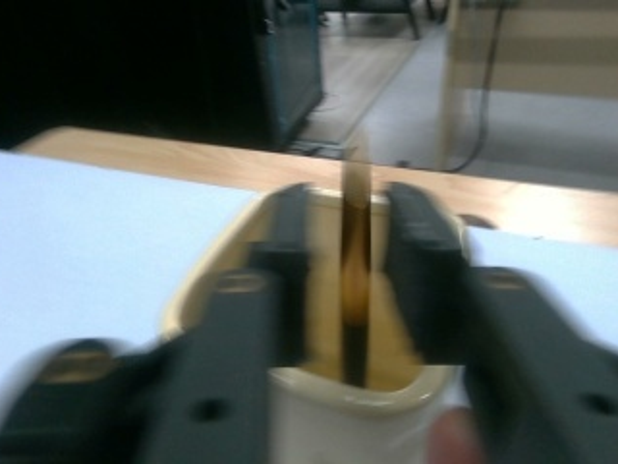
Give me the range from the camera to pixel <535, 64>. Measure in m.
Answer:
1.257 meters
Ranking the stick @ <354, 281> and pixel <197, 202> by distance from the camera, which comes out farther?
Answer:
pixel <197, 202>
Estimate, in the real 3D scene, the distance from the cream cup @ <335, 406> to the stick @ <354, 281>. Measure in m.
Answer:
0.029 meters
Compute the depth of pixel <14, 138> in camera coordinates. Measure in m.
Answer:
1.153 meters
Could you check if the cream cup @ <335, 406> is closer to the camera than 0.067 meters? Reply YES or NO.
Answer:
NO
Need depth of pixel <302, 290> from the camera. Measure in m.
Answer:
0.083 meters
